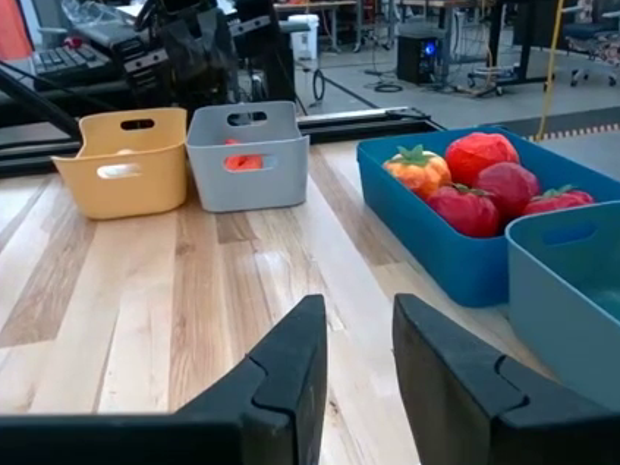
- nearer the camera, the point at <418, 275> or the point at <485, 379>: point at <485, 379>
- depth reading for the point at <494, 411> (cm): 5.9
- viewer distance to the point at <38, 60> (cm): 102.4
- the point at <610, 387> compared to the point at <351, 299>, nearer: point at <610, 387>
- estimated depth of the point at <537, 192> (cm): 44.8
- distance between the point at <418, 275> and the point at <485, 379> (cm): 36.2
- line length the point at <494, 411> to the point at <38, 60> (cm): 120.5
